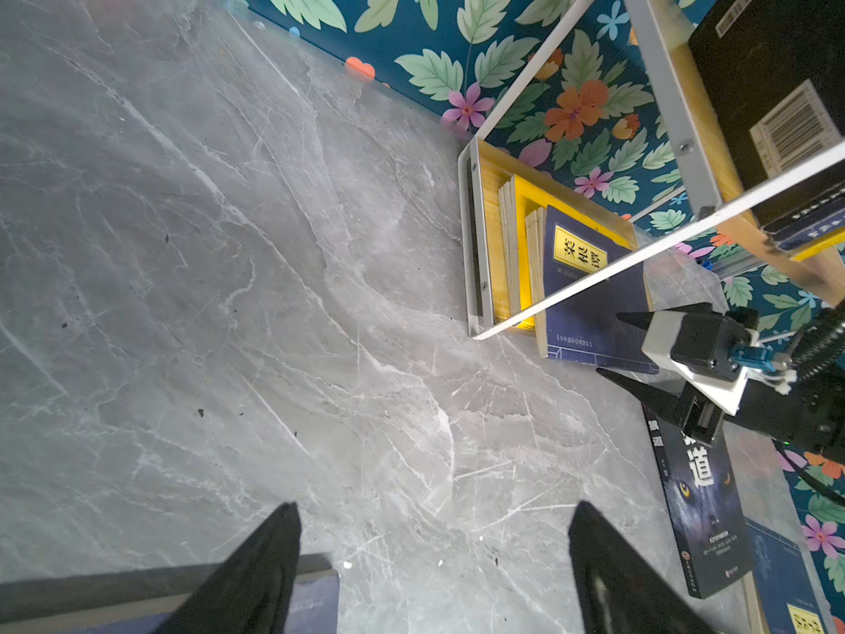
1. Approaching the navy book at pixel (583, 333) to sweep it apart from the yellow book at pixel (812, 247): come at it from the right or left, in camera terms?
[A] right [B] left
A
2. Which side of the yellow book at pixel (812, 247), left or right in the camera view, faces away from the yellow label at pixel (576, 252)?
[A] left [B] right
B
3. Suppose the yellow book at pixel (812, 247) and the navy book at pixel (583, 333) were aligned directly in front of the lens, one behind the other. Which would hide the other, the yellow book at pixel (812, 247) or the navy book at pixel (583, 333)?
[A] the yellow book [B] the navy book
A
